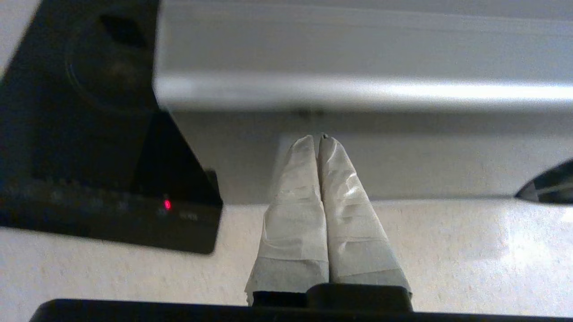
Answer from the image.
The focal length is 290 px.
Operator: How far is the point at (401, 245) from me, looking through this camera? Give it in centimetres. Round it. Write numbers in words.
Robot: thirty-five centimetres
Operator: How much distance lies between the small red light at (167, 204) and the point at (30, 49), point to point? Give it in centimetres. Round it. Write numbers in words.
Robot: twenty-six centimetres
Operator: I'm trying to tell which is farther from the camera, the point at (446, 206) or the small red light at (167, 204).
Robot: the point at (446, 206)
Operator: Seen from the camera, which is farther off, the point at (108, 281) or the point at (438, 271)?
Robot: the point at (438, 271)
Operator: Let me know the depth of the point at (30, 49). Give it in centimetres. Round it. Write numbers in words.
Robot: thirty-five centimetres
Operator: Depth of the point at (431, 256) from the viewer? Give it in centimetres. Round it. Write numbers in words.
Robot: thirty-five centimetres
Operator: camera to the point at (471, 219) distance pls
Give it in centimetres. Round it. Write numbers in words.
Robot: thirty-seven centimetres
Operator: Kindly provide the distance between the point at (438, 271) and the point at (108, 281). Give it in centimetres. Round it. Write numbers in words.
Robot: thirty-seven centimetres
